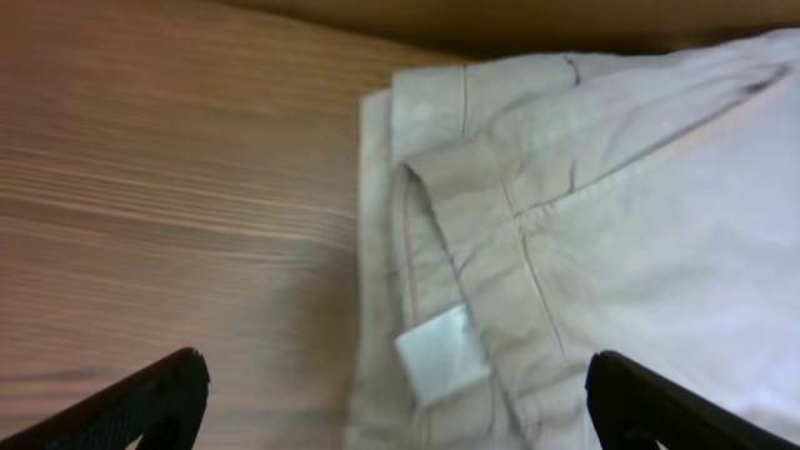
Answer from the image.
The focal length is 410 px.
How far should you strafe to line up with the cloth located at (x=579, y=188)?
(1) 9.3 cm to the right
(2) 9.3 cm to the left
1
how far in front of the tool tip is the cloth located at (x=579, y=188), along the approach
(1) 2.5 cm
(2) 12.4 cm
(3) 7.3 cm
(4) 4.3 cm
2
